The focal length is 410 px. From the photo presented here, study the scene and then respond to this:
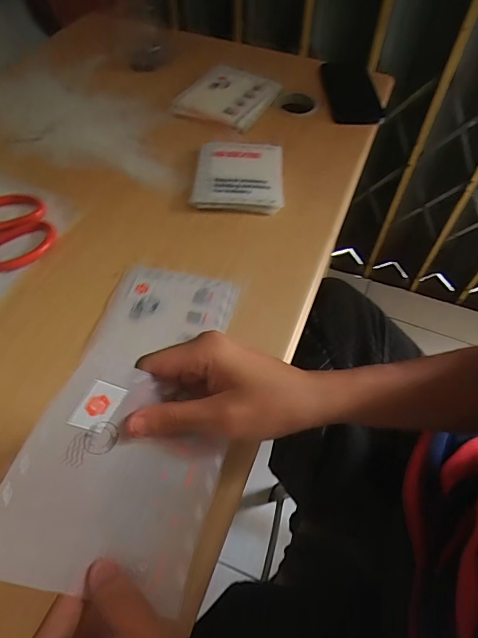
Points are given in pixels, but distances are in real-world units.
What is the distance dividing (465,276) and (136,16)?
1.21 m

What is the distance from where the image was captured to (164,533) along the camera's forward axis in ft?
0.78

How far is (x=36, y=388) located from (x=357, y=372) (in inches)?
10.52

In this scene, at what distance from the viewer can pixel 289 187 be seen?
0.50 m

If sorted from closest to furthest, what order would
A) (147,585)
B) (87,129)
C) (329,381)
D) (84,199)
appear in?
(147,585)
(329,381)
(84,199)
(87,129)

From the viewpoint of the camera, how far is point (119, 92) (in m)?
0.65

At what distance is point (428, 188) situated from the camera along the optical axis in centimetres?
105.4

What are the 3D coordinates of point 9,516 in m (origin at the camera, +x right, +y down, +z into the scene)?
(-0.113, 0.097, 0.211)

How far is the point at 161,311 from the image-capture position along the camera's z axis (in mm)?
397

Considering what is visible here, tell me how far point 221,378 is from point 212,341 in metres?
0.02

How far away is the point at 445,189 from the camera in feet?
3.44

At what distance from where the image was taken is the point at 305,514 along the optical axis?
0.47m

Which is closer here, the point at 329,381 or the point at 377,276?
the point at 329,381

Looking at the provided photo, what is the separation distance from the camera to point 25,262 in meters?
0.42

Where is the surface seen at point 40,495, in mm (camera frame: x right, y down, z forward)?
(-102, 91, 219)

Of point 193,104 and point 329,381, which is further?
point 193,104

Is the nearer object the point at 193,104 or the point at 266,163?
the point at 266,163

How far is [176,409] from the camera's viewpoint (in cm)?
24.5

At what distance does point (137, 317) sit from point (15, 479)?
0.20 metres

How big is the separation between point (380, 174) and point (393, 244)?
0.855ft

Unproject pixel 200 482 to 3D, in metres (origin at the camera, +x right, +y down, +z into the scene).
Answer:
(-0.023, 0.098, 0.249)

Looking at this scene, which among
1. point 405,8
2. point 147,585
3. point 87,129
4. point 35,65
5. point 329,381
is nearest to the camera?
point 147,585

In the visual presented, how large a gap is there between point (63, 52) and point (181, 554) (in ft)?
2.35
